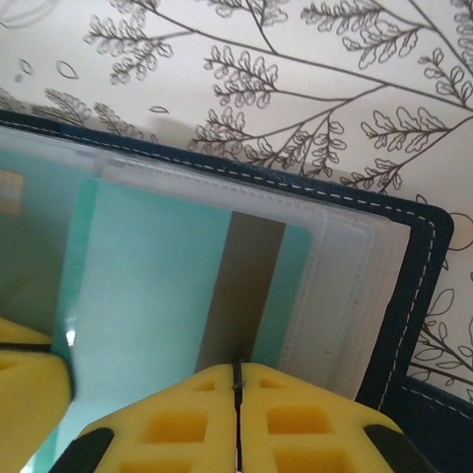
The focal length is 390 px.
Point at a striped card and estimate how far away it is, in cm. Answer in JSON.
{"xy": [162, 277], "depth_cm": 9.1}
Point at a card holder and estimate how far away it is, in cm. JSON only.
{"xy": [416, 297], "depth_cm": 8.9}
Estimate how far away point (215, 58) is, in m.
0.095
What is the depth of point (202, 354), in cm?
9.4
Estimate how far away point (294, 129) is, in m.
0.093
